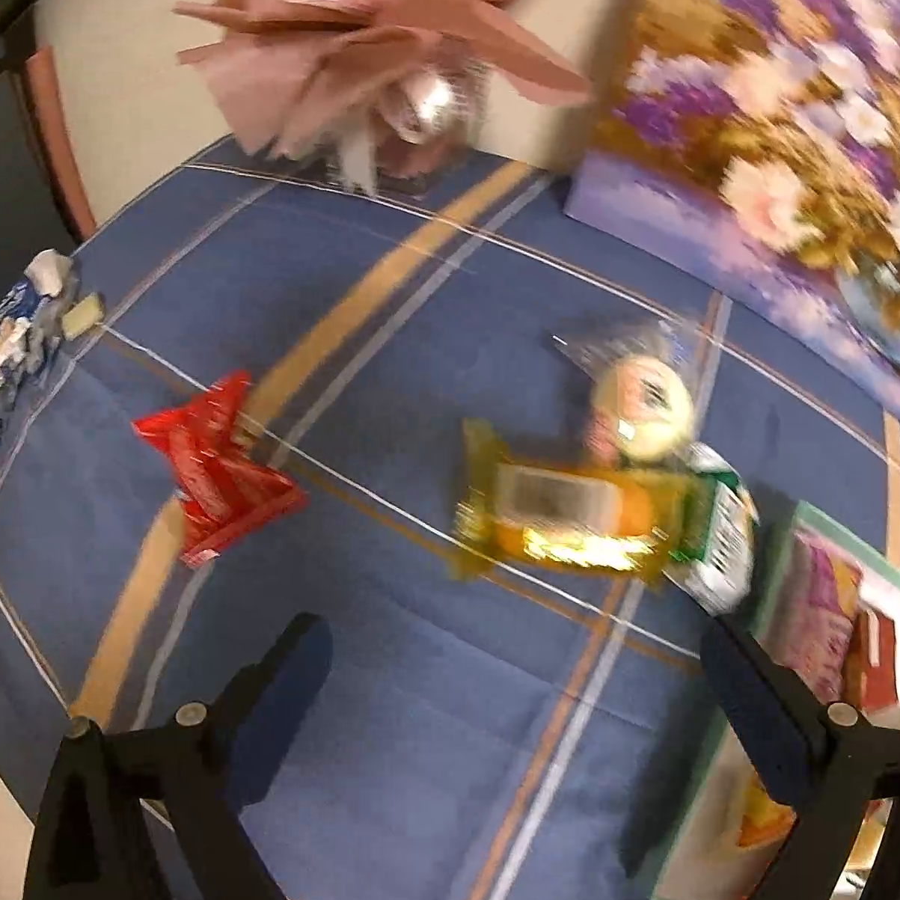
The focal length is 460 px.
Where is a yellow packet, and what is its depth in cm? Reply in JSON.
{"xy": [571, 519], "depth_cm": 18.4}
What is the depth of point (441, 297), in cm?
28.3
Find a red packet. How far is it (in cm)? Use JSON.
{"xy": [230, 496], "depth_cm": 18.3}
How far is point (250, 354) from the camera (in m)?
0.24
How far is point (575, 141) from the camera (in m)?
0.35
